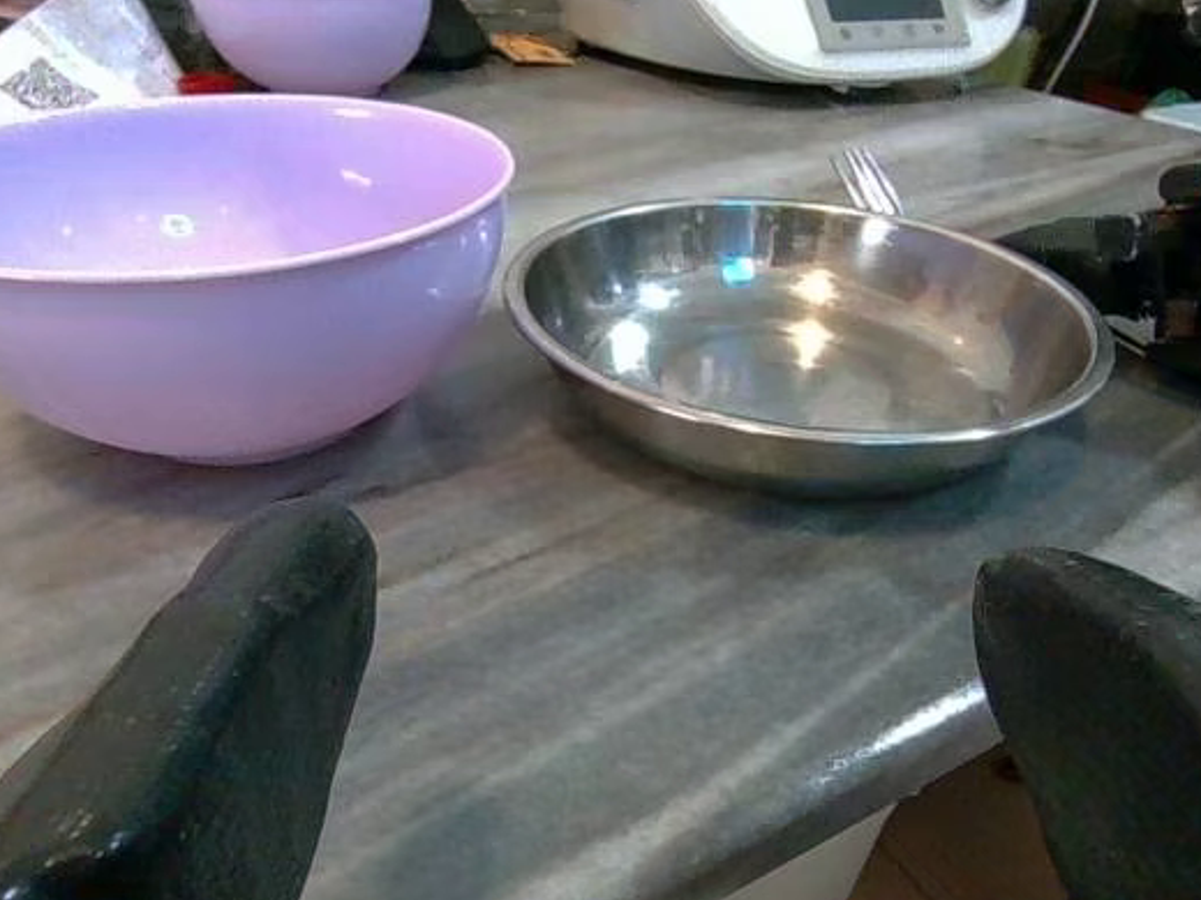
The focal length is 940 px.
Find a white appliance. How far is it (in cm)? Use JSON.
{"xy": [791, 19], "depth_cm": 55.3}
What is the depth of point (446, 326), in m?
0.216
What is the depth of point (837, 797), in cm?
16.3
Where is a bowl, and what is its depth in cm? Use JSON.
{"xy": [215, 278], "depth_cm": 16.8}
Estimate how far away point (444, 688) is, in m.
0.172
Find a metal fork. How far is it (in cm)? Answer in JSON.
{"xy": [867, 185], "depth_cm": 44.3}
